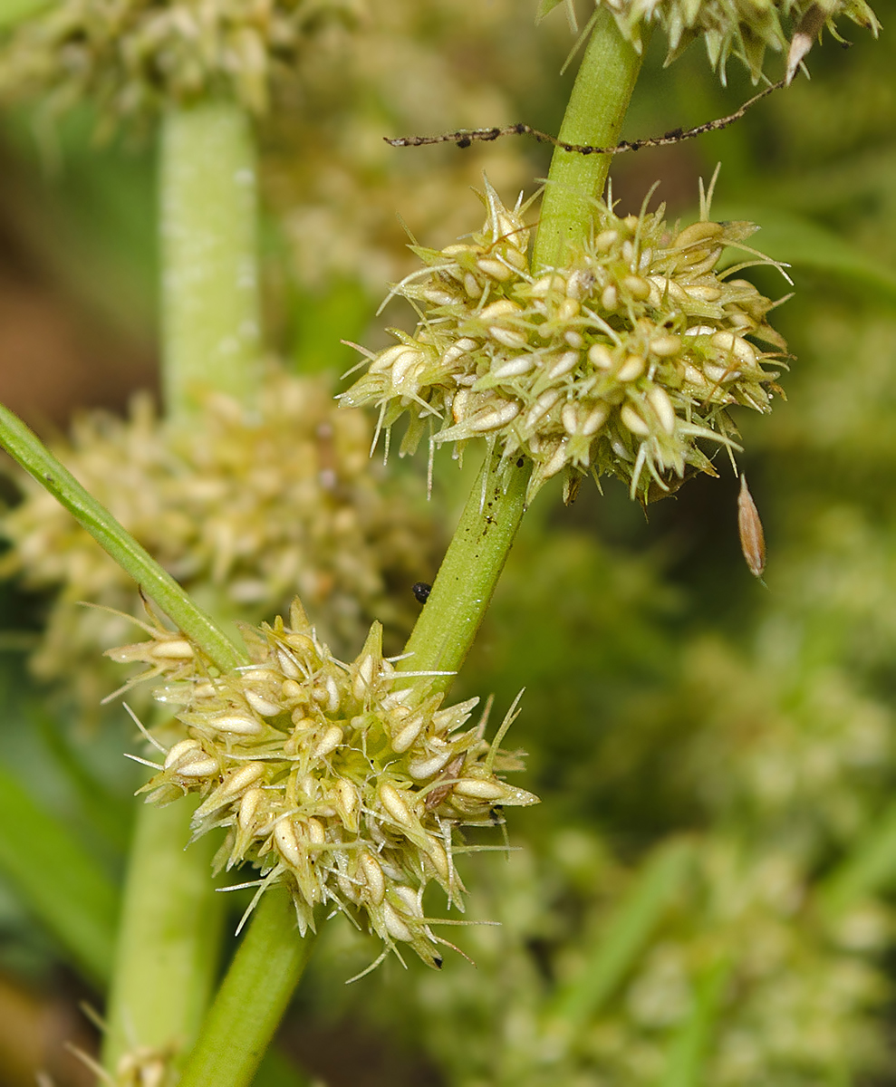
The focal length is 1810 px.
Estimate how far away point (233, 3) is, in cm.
10.2
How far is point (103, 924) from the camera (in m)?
0.103
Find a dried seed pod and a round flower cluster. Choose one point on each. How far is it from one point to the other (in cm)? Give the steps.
Dried seed pod: pixel (750, 531), depth: about 6.9 cm
Round flower cluster: pixel (580, 348), depth: about 6.5 cm
Difference in the image plane: about 0.9 cm
Depth difference = 6.9 - 6.5 = 0.4 cm
Total distance = sqrt(difference in the image plane^2 + depth difference^2) = sqrt(0.9^2 + 0.4^2) = 1.0 cm
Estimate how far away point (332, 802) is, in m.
0.066
